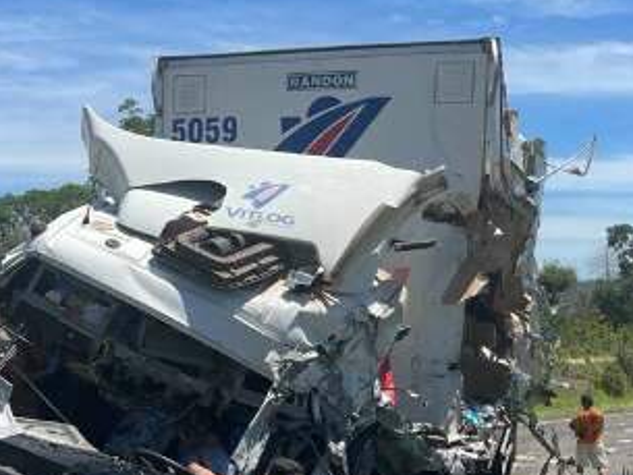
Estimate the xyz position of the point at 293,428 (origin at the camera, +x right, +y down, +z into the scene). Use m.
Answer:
(-0.10, 0.81, 5.27)

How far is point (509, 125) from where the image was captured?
873 cm

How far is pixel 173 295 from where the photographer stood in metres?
5.50

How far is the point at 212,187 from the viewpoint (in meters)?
6.37

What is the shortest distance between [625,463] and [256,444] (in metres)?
14.6

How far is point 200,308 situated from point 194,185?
1.11m

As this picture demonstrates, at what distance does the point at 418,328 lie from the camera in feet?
25.2

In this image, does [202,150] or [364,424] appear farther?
[202,150]

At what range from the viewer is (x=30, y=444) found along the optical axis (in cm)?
489

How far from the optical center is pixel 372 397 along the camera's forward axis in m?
5.52

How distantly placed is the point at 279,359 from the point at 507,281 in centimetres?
374

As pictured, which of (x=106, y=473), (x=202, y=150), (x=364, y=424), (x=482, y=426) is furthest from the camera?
(x=482, y=426)

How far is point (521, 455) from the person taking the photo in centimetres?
1961

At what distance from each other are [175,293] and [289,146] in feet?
10.4

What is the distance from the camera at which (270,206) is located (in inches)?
236

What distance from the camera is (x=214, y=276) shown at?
5.51 metres

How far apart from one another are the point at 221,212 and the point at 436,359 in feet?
7.56

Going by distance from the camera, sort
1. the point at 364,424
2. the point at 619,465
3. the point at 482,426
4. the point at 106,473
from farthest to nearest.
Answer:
1. the point at 619,465
2. the point at 482,426
3. the point at 364,424
4. the point at 106,473

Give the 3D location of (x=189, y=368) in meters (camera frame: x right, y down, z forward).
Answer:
(-0.59, 0.60, 5.75)

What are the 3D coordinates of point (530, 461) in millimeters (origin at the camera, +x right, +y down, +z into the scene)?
(3177, 3333, 18595)

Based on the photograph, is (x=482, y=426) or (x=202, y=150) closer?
(x=202, y=150)

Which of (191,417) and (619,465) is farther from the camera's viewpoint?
(619,465)

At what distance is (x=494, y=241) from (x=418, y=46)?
1.35 metres
